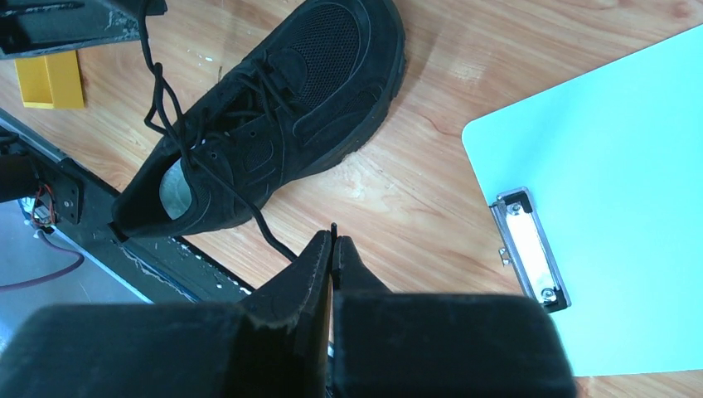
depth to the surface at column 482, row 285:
30 cm.
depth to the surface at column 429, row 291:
32 cm.
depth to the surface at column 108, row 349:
3 cm.
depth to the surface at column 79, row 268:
54 cm.
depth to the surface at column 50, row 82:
40 cm.
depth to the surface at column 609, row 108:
23 cm.
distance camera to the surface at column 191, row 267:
44 cm.
